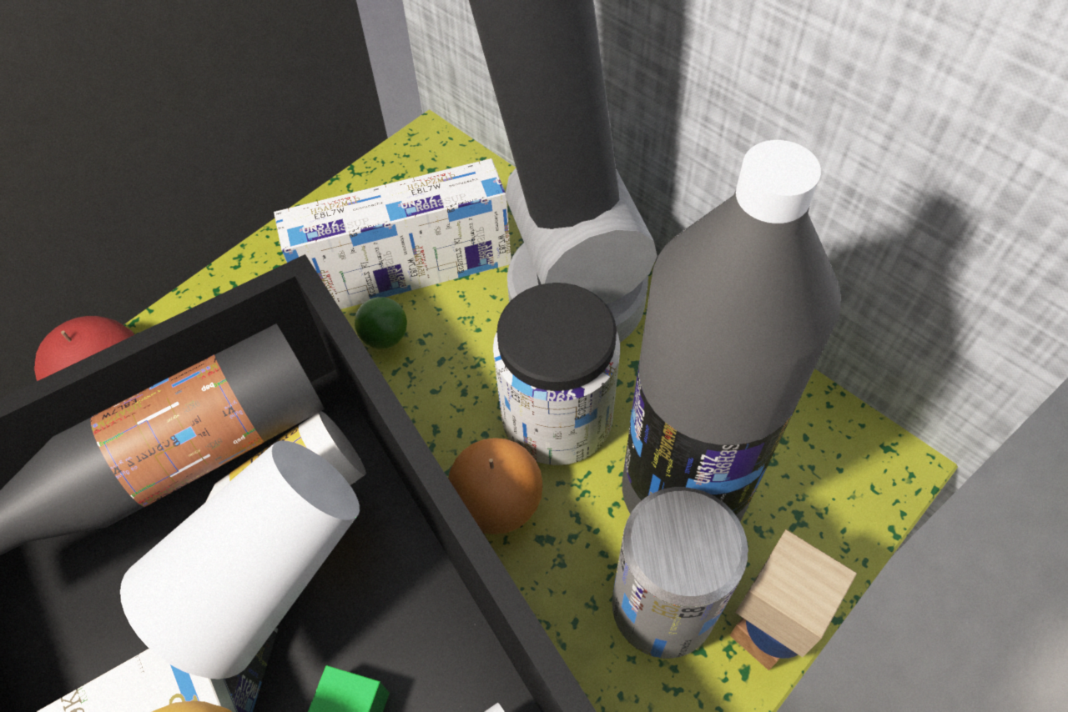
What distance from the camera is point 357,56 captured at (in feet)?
2.82

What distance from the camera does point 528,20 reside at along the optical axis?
0.42 metres

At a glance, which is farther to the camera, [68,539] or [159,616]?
[68,539]

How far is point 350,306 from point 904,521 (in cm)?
44.2

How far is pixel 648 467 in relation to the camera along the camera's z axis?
0.51 metres

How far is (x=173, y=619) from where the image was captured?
0.43 meters

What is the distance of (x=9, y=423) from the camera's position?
0.51 meters

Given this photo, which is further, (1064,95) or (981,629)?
(981,629)

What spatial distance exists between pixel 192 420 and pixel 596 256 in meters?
0.27

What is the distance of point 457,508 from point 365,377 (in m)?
0.10

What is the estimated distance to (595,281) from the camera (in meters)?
0.59

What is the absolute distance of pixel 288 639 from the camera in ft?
1.79

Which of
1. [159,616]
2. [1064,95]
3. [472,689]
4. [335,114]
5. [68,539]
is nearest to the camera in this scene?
[1064,95]

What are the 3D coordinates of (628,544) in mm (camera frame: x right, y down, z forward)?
(50, 100, 452)

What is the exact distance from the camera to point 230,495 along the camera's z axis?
17.48 inches

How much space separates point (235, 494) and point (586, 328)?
22.5cm

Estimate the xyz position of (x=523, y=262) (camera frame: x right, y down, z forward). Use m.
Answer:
(-0.008, -0.073, 0.664)
